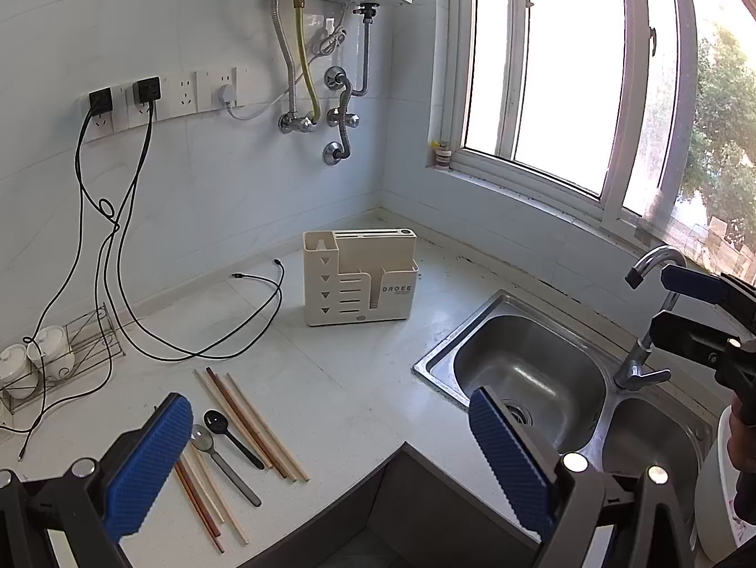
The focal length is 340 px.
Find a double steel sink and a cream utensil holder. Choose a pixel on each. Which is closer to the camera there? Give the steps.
Double steel sink: pixel (531, 373), depth ≈ 72.2 cm
Cream utensil holder: pixel (360, 285), depth ≈ 62.0 cm
Compare the depths: 62.0 < 72.2
Closer to the camera: cream utensil holder
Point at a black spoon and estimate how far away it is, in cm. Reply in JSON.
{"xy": [232, 437], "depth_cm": 45.9}
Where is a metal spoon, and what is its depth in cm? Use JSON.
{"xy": [221, 462], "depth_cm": 42.7}
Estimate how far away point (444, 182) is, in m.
0.870
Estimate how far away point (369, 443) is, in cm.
46.8
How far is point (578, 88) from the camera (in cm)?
55.8
